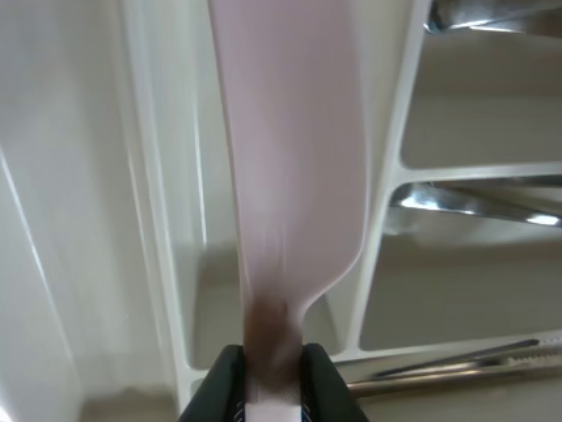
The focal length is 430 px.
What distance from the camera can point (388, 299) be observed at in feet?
0.76

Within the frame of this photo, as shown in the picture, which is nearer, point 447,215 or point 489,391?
point 447,215

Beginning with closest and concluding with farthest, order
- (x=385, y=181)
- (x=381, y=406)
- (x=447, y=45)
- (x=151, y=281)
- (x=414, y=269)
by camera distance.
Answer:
(x=385, y=181)
(x=447, y=45)
(x=151, y=281)
(x=414, y=269)
(x=381, y=406)

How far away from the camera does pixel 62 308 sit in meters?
0.22

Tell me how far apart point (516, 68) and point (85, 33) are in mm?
179

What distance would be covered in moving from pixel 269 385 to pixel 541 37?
0.600 ft

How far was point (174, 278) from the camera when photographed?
0.17 m

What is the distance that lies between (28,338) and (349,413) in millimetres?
197

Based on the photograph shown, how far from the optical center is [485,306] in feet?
0.77

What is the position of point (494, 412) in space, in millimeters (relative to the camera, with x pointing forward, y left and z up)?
(290, -147, -139)

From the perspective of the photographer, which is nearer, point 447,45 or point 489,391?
point 447,45

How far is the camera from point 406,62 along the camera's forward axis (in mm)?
135

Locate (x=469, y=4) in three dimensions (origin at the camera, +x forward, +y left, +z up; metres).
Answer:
(0.171, -0.076, 0.083)

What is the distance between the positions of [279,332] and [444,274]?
17.7 cm

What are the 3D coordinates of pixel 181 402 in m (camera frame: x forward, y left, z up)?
(0.211, 0.050, -0.096)

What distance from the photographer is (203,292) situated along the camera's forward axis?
21.8 cm

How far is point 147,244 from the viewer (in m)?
0.21

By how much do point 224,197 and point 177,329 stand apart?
6.3 centimetres

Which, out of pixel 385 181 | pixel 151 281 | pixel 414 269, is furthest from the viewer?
pixel 414 269

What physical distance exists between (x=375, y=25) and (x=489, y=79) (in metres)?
0.08

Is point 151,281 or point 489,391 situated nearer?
point 151,281

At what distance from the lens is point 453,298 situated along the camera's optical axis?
23.5 centimetres

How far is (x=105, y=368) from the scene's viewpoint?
250mm
